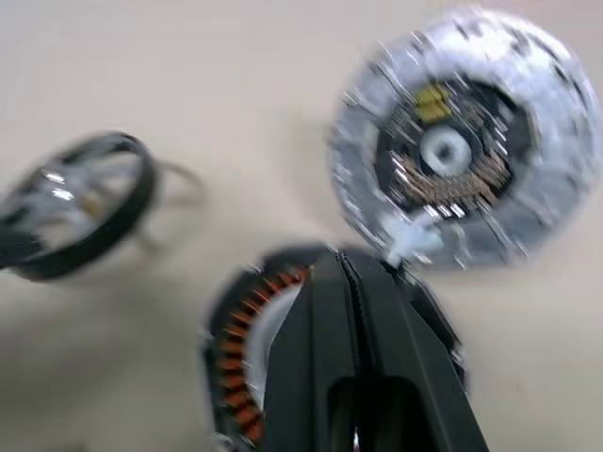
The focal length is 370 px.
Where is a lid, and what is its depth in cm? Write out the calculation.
Pixel: (463, 141)
Edges: (411, 35), (520, 257)
Span in the image = √((520 - 411)² + (257 - 35)²) = 247 px
Actual span ≈ 8.9 cm
Depth = focal length · actual span / span in the image = 370 · 8.9 / 247 = 13.3 cm
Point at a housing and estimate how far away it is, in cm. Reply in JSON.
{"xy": [246, 354], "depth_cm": 13.2}
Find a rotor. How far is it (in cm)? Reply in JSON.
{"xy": [76, 203], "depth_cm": 16.5}
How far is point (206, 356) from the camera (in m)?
0.127
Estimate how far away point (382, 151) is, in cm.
15.0
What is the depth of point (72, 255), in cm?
14.3
